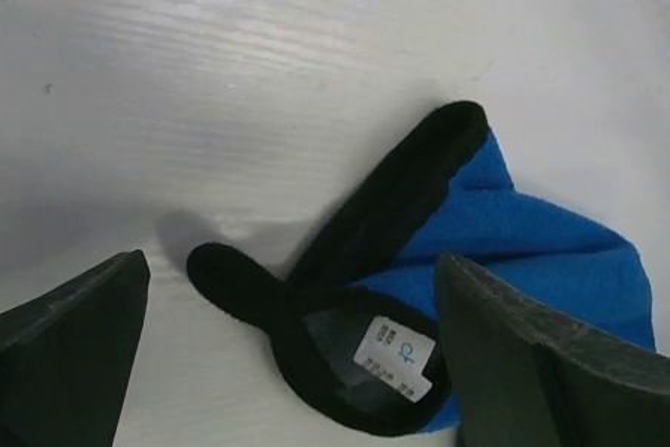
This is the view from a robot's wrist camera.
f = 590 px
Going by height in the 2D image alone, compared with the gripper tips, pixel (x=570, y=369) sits lower.
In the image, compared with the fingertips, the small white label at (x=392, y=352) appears lower.
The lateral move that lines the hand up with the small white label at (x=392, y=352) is 3 cm right.
